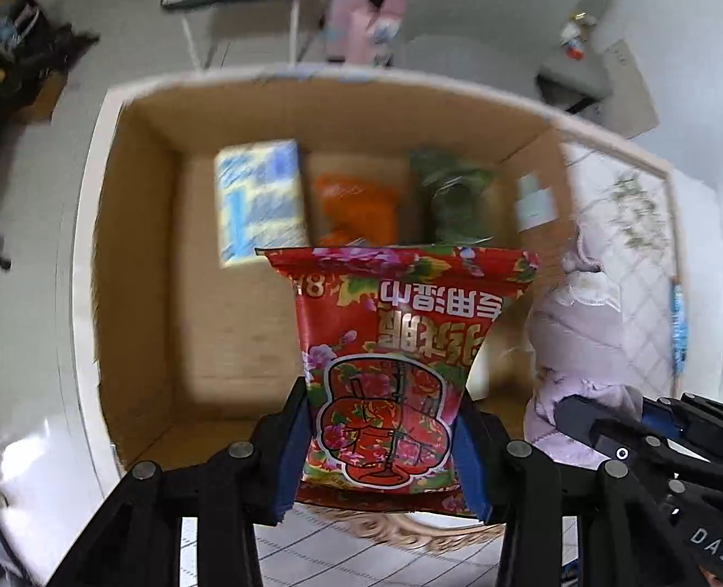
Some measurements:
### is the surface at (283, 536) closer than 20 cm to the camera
no

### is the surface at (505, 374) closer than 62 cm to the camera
yes

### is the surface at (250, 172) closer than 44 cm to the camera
yes

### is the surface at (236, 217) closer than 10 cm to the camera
no

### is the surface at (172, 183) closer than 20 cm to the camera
no

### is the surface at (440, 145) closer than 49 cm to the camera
yes

